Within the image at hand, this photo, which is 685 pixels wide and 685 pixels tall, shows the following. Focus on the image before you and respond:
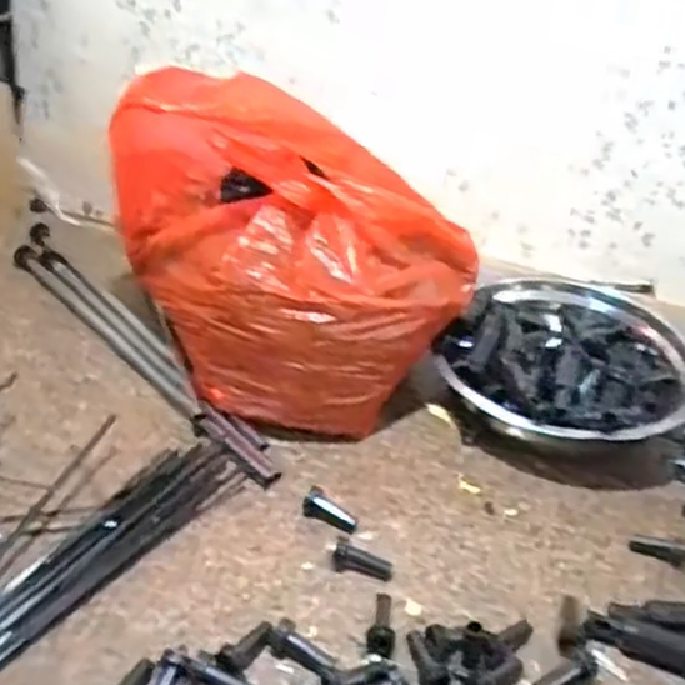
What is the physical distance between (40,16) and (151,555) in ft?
1.813

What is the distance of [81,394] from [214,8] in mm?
364

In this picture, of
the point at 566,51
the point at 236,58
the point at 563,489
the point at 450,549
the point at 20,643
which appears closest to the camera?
the point at 20,643

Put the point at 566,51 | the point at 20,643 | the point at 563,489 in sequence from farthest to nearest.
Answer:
the point at 566,51, the point at 563,489, the point at 20,643

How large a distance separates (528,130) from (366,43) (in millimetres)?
155

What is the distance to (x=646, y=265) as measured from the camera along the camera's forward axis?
30.02 inches

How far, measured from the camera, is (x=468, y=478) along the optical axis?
63.7 cm

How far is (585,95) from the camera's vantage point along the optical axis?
72.0 cm

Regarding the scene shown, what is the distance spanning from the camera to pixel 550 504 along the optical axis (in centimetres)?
62.5

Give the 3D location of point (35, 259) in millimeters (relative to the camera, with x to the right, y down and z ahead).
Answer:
(-277, -75, 801)

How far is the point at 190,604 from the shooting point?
1.737ft

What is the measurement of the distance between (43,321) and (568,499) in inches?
17.68

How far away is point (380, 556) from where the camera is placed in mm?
570

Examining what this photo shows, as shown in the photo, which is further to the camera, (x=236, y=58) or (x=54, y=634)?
(x=236, y=58)

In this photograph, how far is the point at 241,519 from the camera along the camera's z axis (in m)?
0.587

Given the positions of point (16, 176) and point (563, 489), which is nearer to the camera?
point (563, 489)

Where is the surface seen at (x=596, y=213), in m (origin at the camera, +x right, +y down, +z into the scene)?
(0.215, -0.109, 0.758)

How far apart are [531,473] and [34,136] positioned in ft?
1.986

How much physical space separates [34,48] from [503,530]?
2.091 feet

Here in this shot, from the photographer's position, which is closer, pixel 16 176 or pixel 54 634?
pixel 54 634

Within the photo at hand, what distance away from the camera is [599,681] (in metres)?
0.506

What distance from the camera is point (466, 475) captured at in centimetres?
63.9

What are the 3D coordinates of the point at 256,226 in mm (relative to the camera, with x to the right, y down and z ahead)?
(-62, -84, 649)
